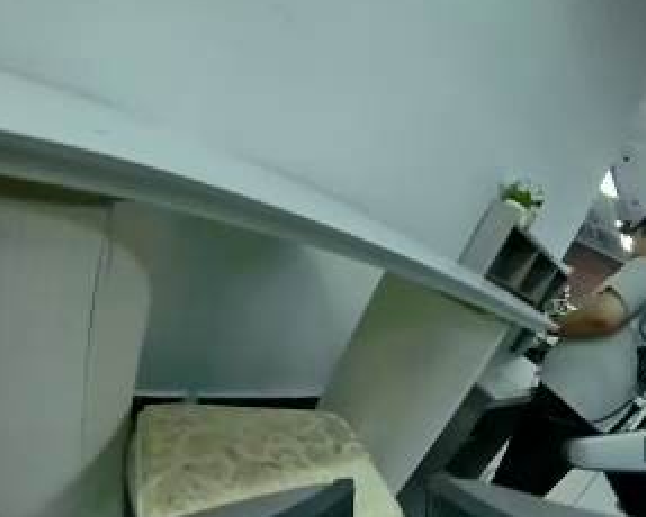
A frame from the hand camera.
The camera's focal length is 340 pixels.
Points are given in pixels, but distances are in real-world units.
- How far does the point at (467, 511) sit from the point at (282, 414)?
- 0.445m
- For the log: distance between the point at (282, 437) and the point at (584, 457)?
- 0.369m
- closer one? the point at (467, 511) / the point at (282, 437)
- the point at (467, 511)
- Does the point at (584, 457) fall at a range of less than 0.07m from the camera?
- no
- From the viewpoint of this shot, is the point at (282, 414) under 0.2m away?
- no
